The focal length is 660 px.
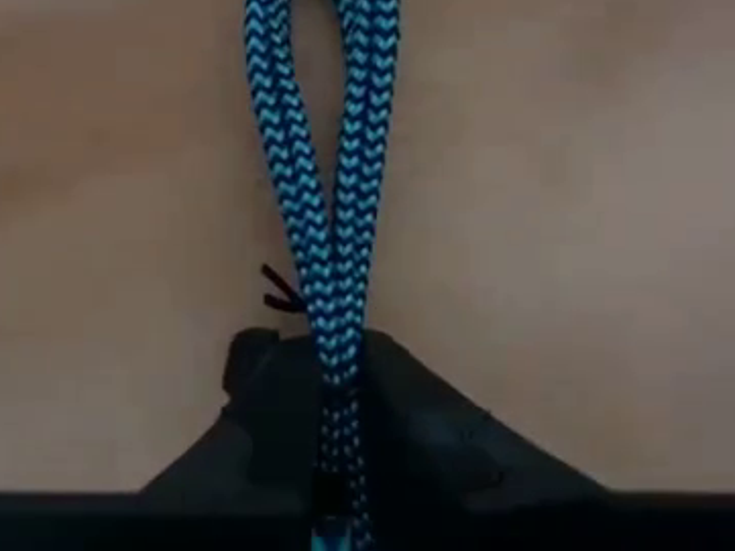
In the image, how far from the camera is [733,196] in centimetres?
10.0

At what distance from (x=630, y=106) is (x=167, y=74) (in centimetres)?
6.4

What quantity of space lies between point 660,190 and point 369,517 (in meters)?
0.061

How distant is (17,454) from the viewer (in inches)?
3.44

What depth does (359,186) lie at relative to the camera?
3.33 inches

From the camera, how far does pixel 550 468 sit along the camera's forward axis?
0.068 metres

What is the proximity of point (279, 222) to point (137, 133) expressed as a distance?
2.3cm

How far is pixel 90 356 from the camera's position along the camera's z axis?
88 mm

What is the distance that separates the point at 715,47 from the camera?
0.321ft

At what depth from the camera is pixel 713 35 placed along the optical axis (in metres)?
0.098

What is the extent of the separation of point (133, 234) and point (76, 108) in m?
0.019

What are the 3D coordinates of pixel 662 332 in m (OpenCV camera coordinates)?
(0.042, 0.008, 0.100)

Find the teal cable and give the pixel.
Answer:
[328,129]

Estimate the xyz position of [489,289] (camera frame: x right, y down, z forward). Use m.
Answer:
(0.016, 0.002, 0.092)

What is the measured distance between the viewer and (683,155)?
0.098 meters
